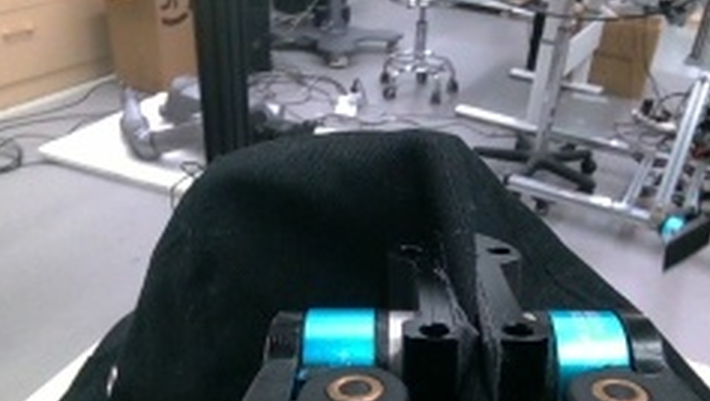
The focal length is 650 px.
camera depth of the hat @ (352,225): 0.141 meters
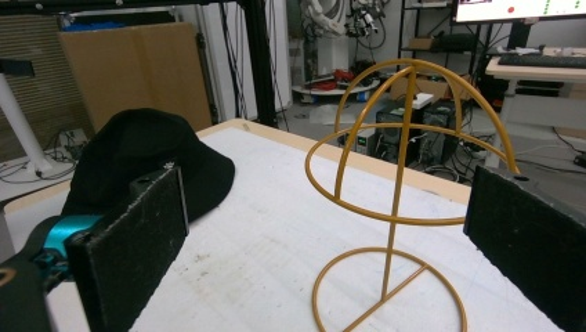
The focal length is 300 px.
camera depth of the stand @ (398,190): 0.255 meters
